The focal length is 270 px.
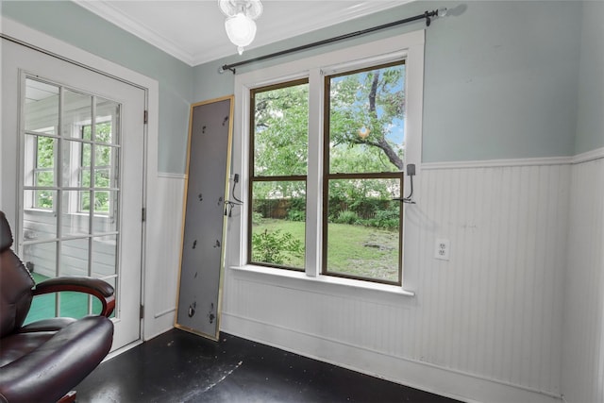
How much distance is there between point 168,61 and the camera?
2.43 meters

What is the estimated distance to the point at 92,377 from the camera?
69.4 inches

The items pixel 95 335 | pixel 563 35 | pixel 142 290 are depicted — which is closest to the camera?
pixel 95 335

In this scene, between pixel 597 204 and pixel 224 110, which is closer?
pixel 597 204

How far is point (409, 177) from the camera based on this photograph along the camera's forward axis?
1815 millimetres

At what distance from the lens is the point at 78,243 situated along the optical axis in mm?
1905

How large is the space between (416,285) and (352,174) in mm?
897

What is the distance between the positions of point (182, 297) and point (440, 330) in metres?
2.15

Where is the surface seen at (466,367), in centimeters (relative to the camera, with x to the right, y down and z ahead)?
(101, 102, 166)

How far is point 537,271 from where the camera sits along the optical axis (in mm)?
1515

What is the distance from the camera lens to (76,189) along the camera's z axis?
187 centimetres

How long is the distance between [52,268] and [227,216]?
1.21 m

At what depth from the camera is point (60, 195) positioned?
1786 millimetres

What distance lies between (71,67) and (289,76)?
1.51m

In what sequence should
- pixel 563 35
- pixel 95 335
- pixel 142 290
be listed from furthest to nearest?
pixel 142 290 > pixel 563 35 > pixel 95 335

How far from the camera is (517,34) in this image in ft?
5.07

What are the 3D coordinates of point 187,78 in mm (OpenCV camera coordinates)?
(-1114, -1192, 2613)

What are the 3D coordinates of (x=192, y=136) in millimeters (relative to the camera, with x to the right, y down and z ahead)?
(-1065, -631, 2605)

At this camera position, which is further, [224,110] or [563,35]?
[224,110]

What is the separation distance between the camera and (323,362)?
202 cm

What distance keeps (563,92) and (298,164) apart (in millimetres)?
1682

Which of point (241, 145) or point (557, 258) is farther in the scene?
point (241, 145)

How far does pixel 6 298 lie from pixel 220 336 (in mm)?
1481
